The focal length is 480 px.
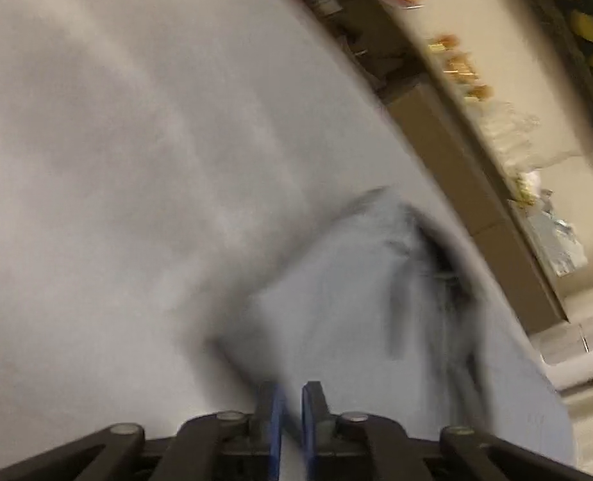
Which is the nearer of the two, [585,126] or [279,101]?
[279,101]

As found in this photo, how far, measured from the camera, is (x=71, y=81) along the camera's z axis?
0.653ft

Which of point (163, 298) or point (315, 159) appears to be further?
point (315, 159)

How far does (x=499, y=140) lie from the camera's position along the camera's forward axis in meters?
1.617

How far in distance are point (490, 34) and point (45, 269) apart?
1.771 m

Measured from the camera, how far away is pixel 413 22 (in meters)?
1.503

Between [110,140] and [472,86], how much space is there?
1.728 metres

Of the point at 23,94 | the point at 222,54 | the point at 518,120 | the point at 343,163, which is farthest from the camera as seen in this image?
the point at 518,120

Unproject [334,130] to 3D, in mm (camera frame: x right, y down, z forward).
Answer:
(33, -95, 407)

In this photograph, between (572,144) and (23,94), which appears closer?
(23,94)

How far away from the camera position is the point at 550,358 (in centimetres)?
179.7

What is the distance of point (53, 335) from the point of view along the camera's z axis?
15.0 cm

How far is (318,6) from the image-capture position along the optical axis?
4.691 ft

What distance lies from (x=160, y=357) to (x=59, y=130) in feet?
0.347

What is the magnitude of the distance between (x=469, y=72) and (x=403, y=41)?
0.285 m

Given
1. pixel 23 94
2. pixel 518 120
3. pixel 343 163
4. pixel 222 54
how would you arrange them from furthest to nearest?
pixel 518 120 → pixel 343 163 → pixel 222 54 → pixel 23 94

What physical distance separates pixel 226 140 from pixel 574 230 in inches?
80.27

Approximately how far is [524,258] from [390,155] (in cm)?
135.6

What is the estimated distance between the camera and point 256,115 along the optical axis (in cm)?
31.5

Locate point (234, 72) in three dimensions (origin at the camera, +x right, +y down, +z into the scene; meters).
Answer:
(-0.043, -0.117, 0.317)

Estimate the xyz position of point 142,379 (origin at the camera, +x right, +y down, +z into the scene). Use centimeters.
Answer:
(-5.8, 5.1, 16.7)

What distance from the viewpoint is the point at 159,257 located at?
0.653ft

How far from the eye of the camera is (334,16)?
1.482 m
